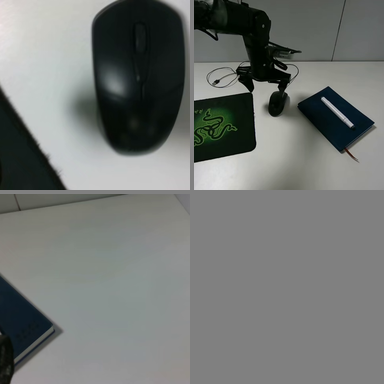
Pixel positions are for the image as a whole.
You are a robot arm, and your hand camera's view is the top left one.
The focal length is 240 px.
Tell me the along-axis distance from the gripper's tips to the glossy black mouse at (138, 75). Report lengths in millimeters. Approx. 43 millimeters.
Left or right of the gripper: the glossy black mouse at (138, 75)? Right, as far as I can tell.
